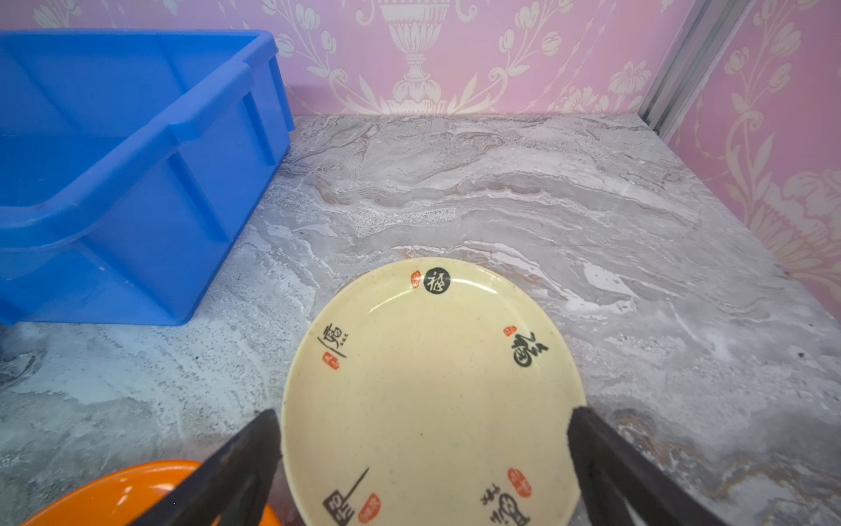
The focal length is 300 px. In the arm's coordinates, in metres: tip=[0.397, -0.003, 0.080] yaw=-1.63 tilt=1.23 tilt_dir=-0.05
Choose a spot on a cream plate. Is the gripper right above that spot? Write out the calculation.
Cream plate: at (433, 393)
Going straight down, the gripper lands at: (423, 471)
Offset right in the image ~ 0.006 m
Offset up in the image ~ 0.034 m
Image right, in the arm's axes = (cos(yaw), sin(yaw)) = (cos(-1.63), sin(-1.63)) = (-0.059, -0.998)
Image up, in the arm's axes = (-sin(yaw), cos(yaw)) = (0.998, -0.059)
Move = offset right * image right + offset up * image up = 0.006 * (-0.059, -0.998) + 0.034 * (0.998, -0.059) = (0.034, -0.008) m
Target = tip + move = (0.397, -0.003) + (0.034, -0.008) = (0.431, -0.011) m
Distance to move = sqrt(0.034**2 + (-0.008)**2) = 0.035 m
Lined up (within 0.02 m)? 0.035 >= 0.02, so no
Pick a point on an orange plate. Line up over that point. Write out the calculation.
Orange plate: at (112, 501)
Going straight down, the gripper lands at: (423, 471)
Offset right in the image ~ -0.138 m
Offset up in the image ~ -0.013 m
Image right, in the arm's axes = (cos(yaw), sin(yaw)) = (cos(-1.63), sin(-1.63)) = (-0.059, -0.998)
Image up, in the arm's axes = (-sin(yaw), cos(yaw)) = (0.998, -0.059)
Move = offset right * image right + offset up * image up = -0.138 * (-0.059, -0.998) + (-0.013) * (0.998, -0.059) = (-0.005, 0.138) m
Target = tip + move = (0.397, -0.003) + (-0.005, 0.138) = (0.392, 0.135) m
Distance to move = sqrt((-0.005)**2 + 0.138**2) = 0.138 m
Lined up before the move (within 0.02 m)? 0.138 >= 0.02, so no
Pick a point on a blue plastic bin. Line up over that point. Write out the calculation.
Blue plastic bin: at (112, 260)
Going straight down, the gripper lands at: (423, 471)
Offset right in the image ~ -0.149 m
Offset up in the image ~ 0.065 m
Image right, in the arm's axes = (cos(yaw), sin(yaw)) = (cos(-1.63), sin(-1.63)) = (-0.059, -0.998)
Image up, in the arm's axes = (-sin(yaw), cos(yaw)) = (0.998, -0.059)
Move = offset right * image right + offset up * image up = -0.149 * (-0.059, -0.998) + 0.065 * (0.998, -0.059) = (0.074, 0.145) m
Target = tip + move = (0.397, -0.003) + (0.074, 0.145) = (0.471, 0.142) m
Distance to move = sqrt(0.074**2 + 0.145**2) = 0.163 m
Lined up before the move (within 0.02 m)? 0.163 >= 0.02, so no
